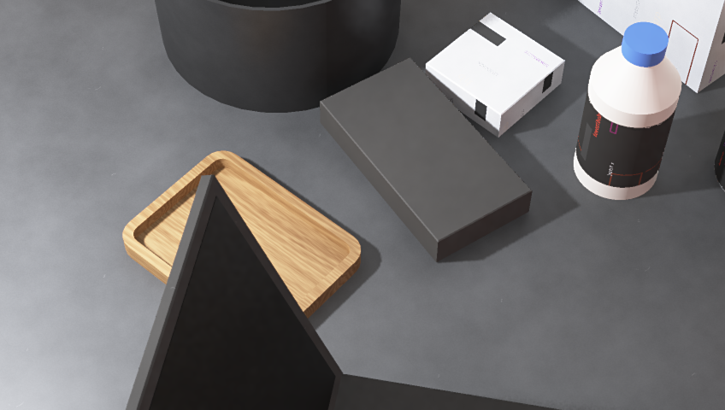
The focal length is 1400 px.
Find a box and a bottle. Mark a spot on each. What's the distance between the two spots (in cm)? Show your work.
Box: at (425, 158), depth ≈ 102.8 cm
Bottle: at (627, 115), depth ≈ 96.4 cm
Offset across the image ≈ 13.9 cm
Depth offset = 102.8 - 96.4 = 6.4 cm
Distance = √(offset across the image² + depth offset²) = √(13.9² + 6.4²) = 15.3 cm
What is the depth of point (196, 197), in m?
0.778
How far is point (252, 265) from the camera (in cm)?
82.3
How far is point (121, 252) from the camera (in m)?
1.010
